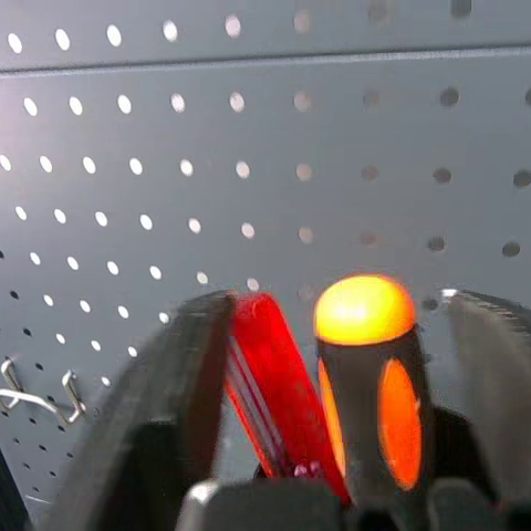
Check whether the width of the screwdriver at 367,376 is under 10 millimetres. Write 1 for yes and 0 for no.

0

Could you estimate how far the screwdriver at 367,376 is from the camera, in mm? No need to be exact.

99 millimetres

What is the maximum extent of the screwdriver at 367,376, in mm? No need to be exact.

52 millimetres

